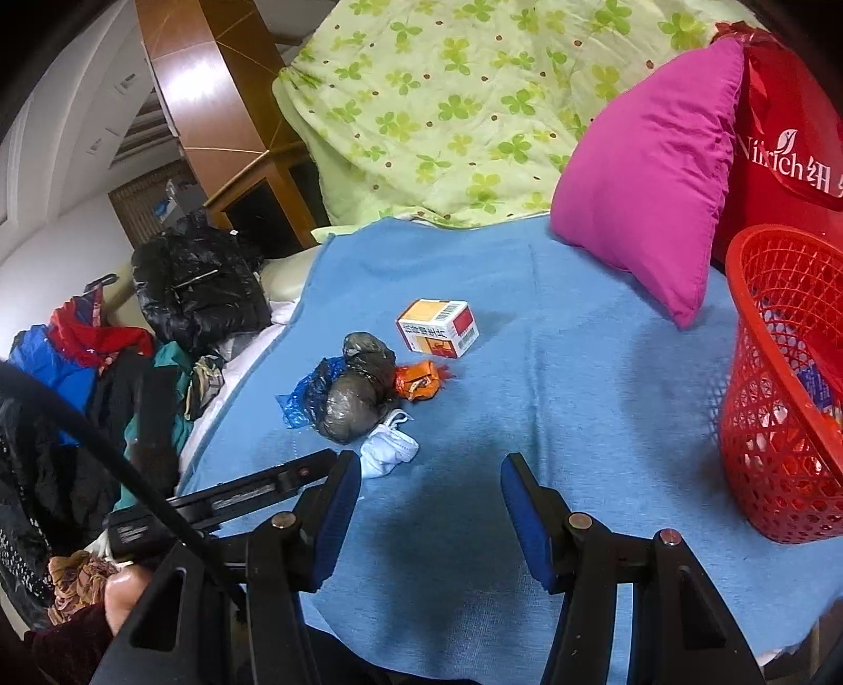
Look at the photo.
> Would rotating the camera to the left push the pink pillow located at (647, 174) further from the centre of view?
yes
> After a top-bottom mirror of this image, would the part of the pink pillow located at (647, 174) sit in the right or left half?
right
